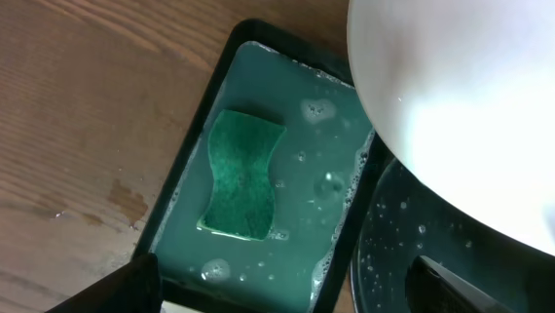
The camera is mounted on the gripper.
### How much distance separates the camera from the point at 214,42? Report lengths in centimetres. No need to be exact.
approx. 34 cm

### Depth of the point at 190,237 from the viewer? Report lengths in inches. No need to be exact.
approx. 12 in

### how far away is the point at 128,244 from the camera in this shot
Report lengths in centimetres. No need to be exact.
approx. 31 cm

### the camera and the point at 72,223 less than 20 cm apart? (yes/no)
no

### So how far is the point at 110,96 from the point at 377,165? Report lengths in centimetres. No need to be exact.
approx. 28 cm

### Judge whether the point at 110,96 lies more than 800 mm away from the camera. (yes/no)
no

